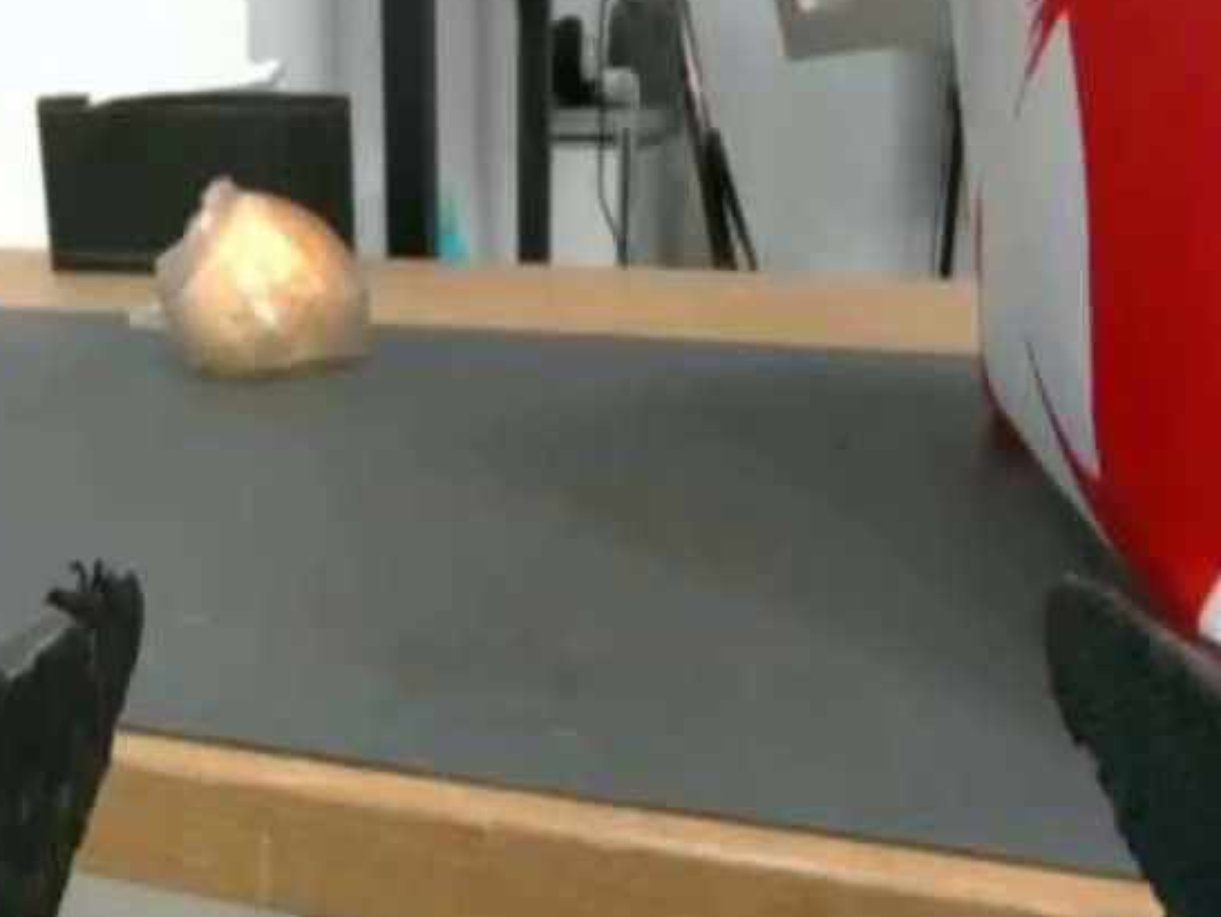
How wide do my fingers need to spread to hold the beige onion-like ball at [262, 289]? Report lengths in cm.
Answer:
9.3 centimetres.
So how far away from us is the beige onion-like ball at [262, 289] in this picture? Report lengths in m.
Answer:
0.490 metres.
